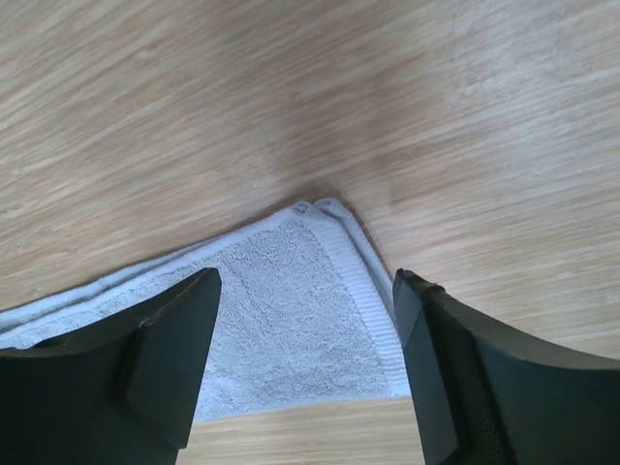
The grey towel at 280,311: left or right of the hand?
left
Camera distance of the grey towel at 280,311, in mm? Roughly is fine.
around 218 mm
